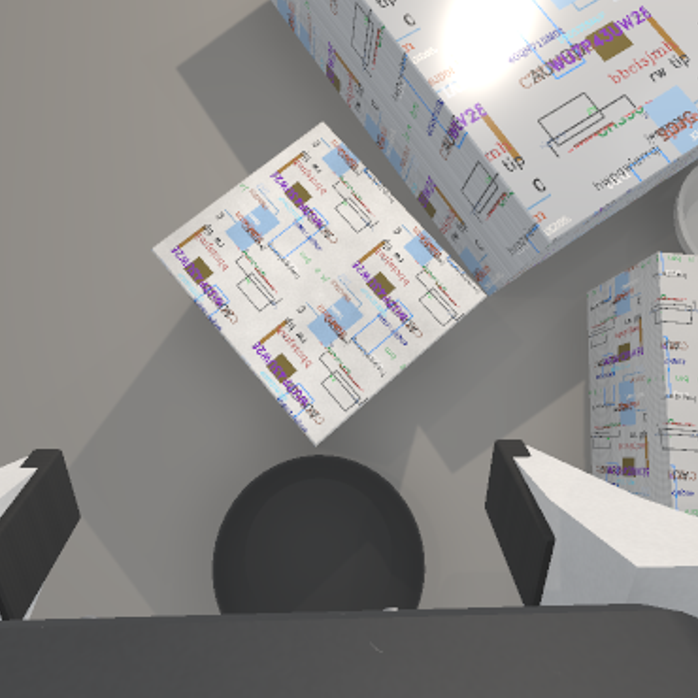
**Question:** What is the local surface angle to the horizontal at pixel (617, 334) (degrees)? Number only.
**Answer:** 90

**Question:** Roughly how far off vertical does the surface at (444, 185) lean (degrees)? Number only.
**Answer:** 0

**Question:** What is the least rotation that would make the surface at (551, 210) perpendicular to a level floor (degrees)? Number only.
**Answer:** 90

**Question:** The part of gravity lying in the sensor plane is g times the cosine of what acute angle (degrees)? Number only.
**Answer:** 78

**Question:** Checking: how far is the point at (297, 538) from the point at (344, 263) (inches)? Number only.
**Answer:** 6

